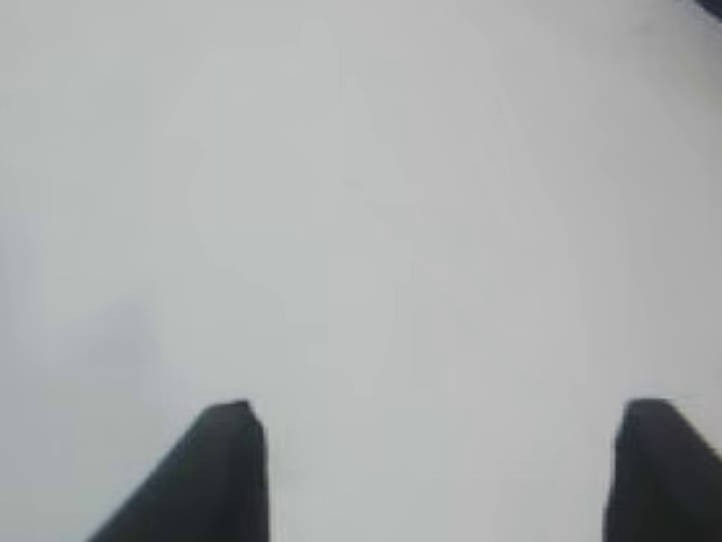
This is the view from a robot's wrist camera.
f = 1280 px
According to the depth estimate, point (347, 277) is 0.418m from the camera.
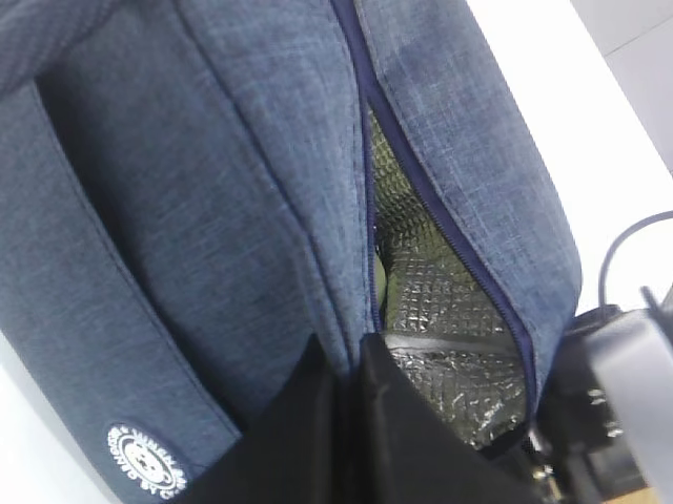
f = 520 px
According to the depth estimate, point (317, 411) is 0.083m from the camera.
